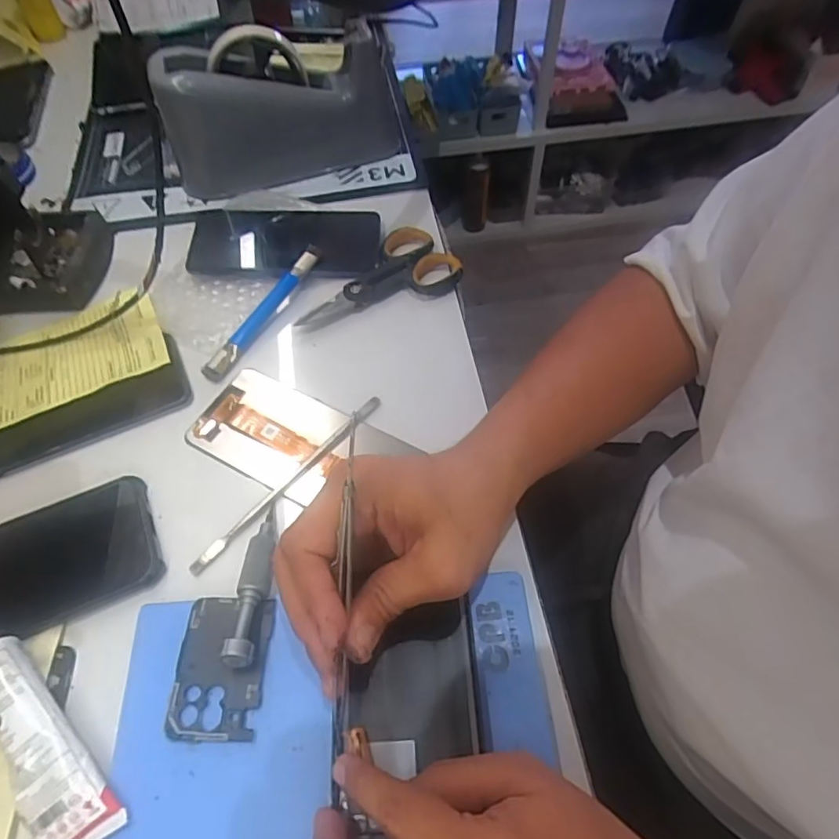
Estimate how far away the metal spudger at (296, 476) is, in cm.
36.6
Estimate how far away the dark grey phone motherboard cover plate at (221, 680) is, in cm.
30.3
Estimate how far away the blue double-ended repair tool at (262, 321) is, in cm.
43.7
